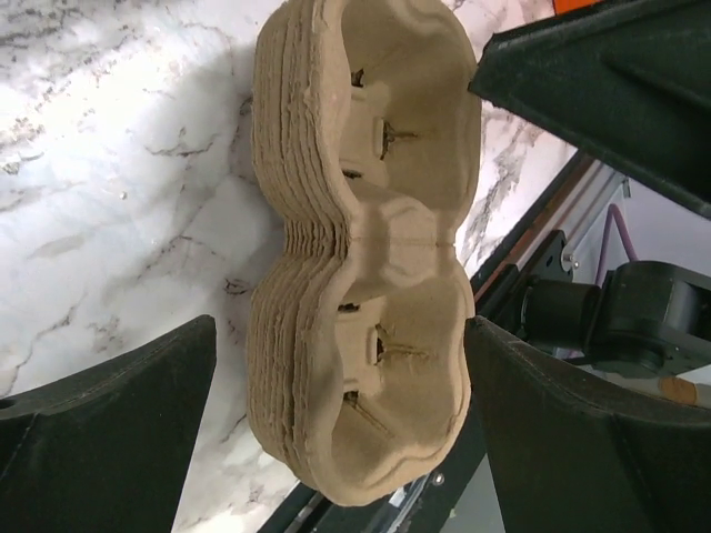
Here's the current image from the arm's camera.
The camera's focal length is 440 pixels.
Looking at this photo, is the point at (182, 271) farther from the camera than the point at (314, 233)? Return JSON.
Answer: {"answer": true}
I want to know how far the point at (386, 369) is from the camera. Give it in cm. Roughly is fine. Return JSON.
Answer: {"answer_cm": 23}
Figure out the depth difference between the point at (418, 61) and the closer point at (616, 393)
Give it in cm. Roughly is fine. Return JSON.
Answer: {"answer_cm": 12}
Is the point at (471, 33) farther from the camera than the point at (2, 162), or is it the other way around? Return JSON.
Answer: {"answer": "point at (471, 33)"}
